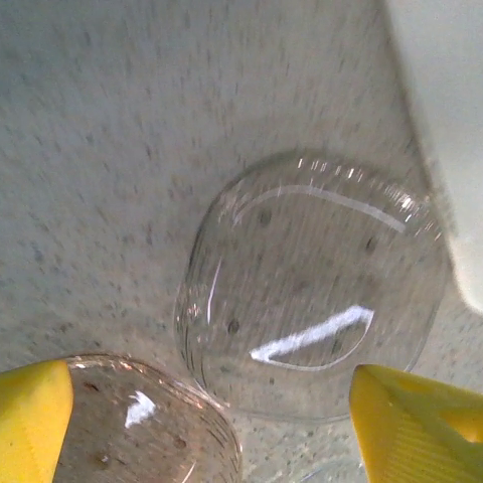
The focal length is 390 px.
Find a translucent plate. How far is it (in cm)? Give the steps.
Pixel: (315, 279)
Edge pixels: (273, 417), (350, 163)
Size in pixels = √((350 − 273)² + (417 − 163)²) = 265 px
Actual size ≈ 15.4 cm
Distance = focal length × actual size ÷ size in pixels = 390 × 15.4 ÷ 265 = 22.7 cm
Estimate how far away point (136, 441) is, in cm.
22.1
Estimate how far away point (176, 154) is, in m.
0.193
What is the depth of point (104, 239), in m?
0.195
